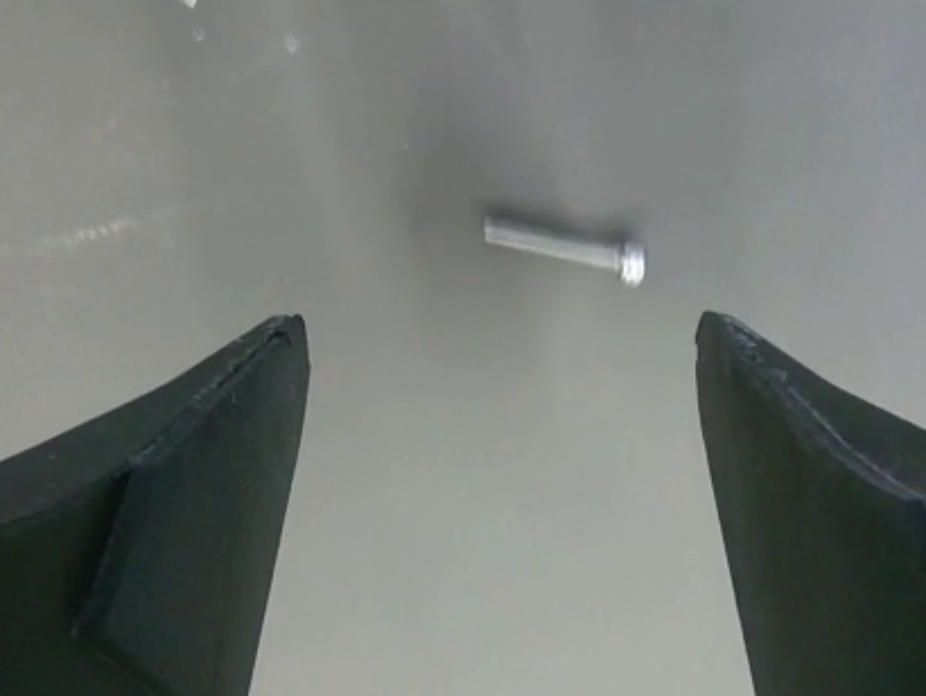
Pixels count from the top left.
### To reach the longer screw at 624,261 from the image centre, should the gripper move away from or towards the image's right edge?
Towards.

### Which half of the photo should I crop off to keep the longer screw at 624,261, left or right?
Left.

